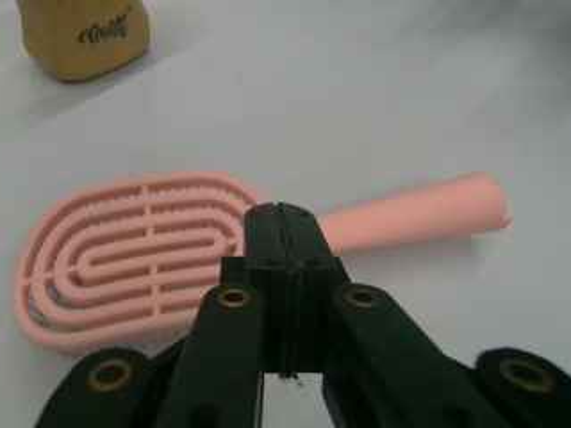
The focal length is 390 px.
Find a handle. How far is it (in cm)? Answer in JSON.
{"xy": [446, 209], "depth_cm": 17.8}
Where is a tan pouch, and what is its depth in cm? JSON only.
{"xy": [84, 34], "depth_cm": 23.9}
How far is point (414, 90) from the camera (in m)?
0.27
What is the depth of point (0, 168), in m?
0.23
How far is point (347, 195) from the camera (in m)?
0.22
